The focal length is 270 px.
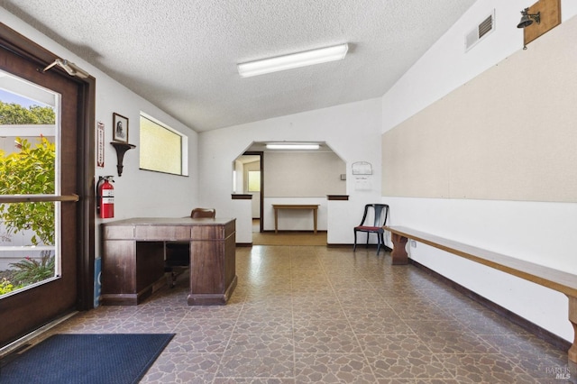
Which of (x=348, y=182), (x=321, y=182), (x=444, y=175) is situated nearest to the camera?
(x=444, y=175)

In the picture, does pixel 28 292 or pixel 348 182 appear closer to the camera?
pixel 28 292

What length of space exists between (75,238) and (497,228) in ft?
13.6

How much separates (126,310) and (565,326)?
3.76m

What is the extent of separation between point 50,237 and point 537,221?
4231mm

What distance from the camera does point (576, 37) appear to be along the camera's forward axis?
1.92 m

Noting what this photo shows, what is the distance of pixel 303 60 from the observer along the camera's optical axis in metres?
3.46

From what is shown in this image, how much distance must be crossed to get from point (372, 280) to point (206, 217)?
2.46 m

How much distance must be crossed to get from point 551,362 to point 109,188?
13.0 feet

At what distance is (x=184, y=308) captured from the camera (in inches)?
111

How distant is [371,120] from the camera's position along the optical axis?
591 cm

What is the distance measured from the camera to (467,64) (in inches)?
123

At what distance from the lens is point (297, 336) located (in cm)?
225

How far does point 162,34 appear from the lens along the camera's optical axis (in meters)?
2.44

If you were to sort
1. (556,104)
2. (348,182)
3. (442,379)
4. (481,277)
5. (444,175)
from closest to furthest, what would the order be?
(442,379) < (556,104) < (481,277) < (444,175) < (348,182)

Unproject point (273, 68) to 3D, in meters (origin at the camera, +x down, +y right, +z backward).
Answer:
(-1.57, -0.19, -3.49)

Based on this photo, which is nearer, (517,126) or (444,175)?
(517,126)

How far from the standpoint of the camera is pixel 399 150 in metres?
4.94

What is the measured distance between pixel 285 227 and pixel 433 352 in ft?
21.0

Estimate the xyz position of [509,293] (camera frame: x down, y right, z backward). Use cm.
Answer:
(94, 204, -253)

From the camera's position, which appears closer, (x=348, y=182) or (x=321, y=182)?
(x=348, y=182)

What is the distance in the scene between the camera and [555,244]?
82.8 inches

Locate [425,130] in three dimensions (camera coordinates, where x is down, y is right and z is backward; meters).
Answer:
(-0.91, 2.02, -4.03)
